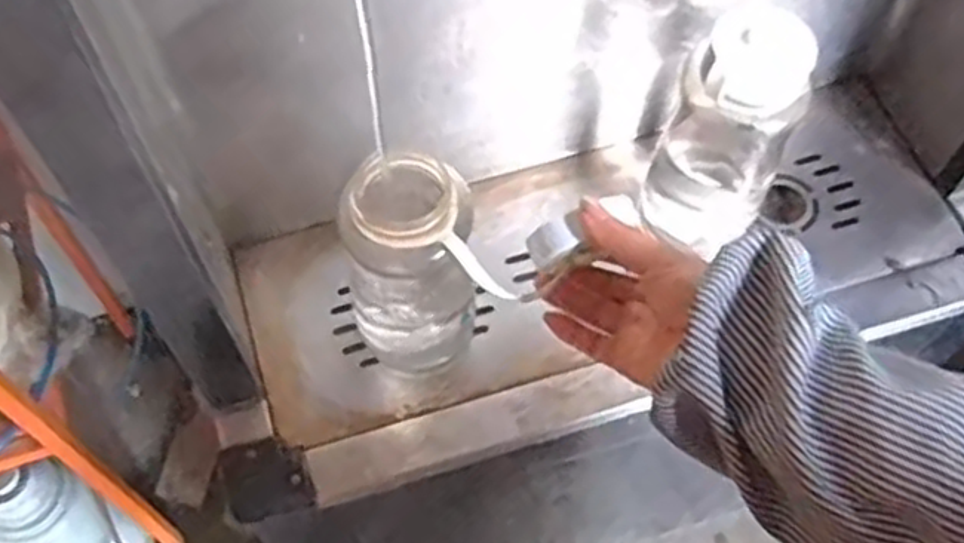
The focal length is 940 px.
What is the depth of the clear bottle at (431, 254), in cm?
63.9
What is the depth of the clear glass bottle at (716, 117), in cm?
66.8
